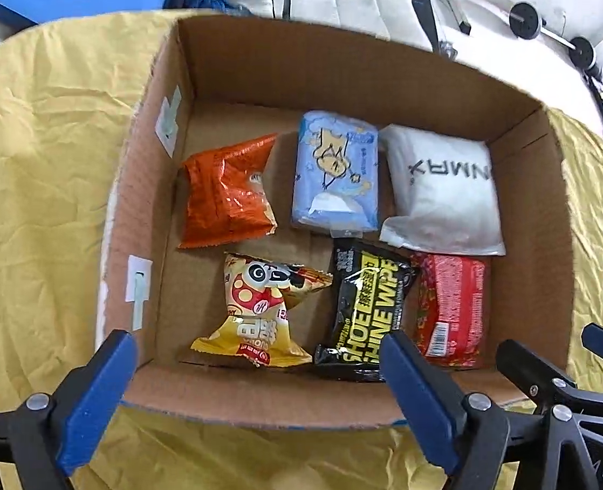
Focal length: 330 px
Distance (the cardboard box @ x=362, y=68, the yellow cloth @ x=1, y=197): 34.9 cm
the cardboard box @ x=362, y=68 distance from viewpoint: 23.0 cm
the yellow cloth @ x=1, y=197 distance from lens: 21.7 cm
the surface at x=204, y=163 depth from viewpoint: 21.6 cm
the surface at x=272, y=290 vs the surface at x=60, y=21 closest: the surface at x=272, y=290
